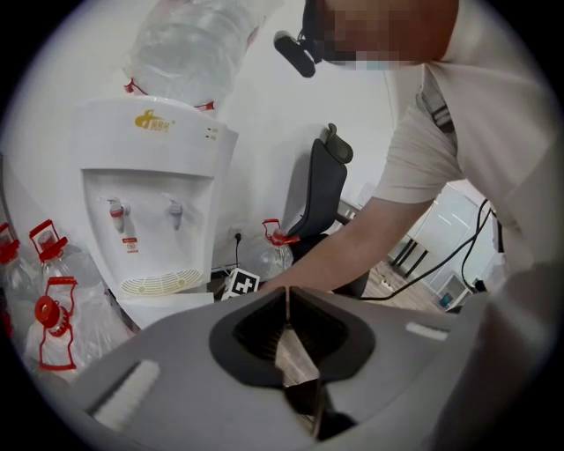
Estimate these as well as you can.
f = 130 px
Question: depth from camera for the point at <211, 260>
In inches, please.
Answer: 13.9 inches

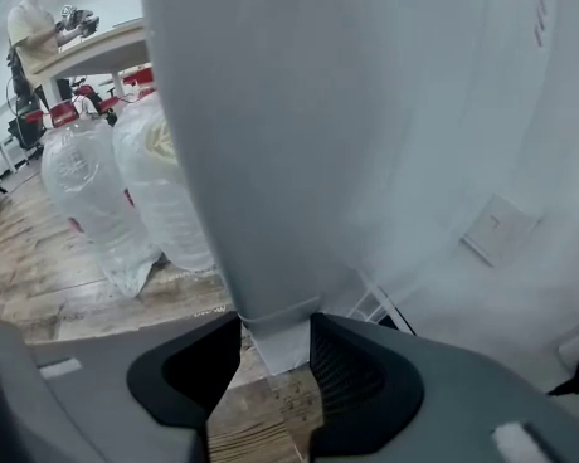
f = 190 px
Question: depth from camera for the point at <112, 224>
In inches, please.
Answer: 15.3 inches

